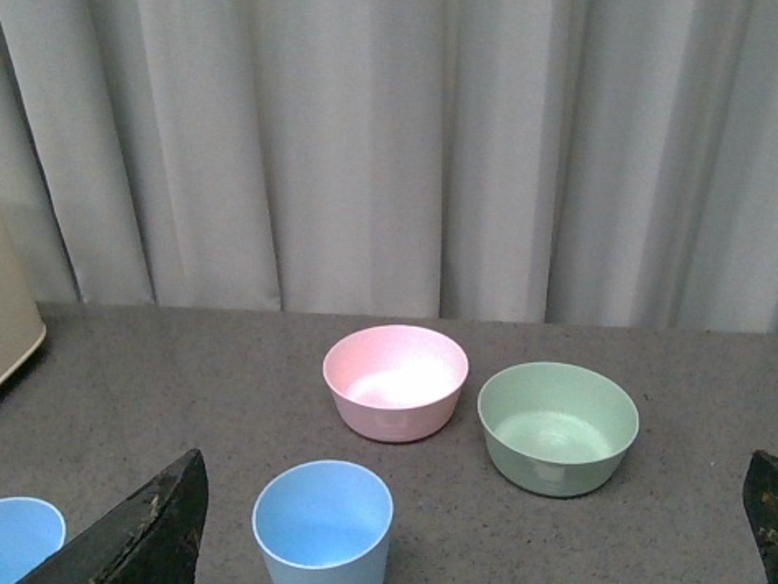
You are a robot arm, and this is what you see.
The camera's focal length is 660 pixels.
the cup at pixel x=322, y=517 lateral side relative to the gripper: left
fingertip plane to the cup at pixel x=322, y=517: 8 inches
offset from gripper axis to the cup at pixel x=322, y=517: left: 2 inches, then down: 9 inches
